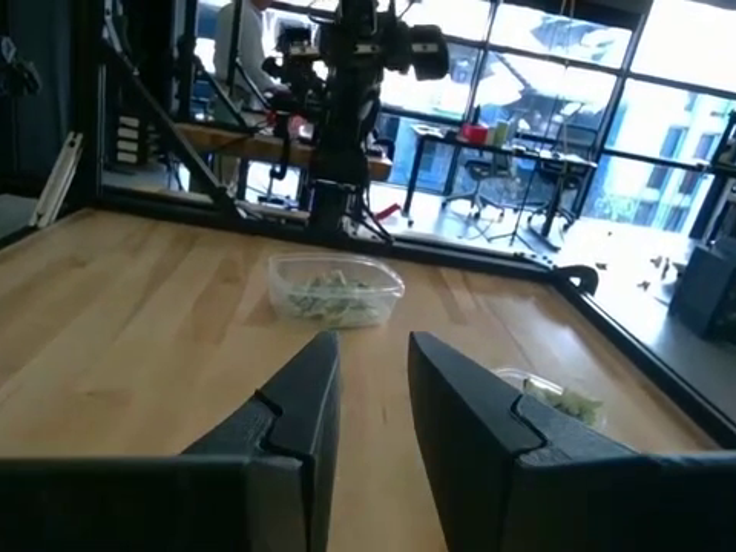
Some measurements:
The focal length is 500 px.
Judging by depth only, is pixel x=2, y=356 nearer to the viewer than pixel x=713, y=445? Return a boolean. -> True
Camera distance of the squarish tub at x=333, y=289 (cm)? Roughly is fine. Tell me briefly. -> 52 centimeters or so.
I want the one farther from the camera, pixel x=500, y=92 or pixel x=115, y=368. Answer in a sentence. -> I think pixel x=500, y=92.
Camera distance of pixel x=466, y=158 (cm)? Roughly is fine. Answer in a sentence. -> It's about 457 centimeters away.
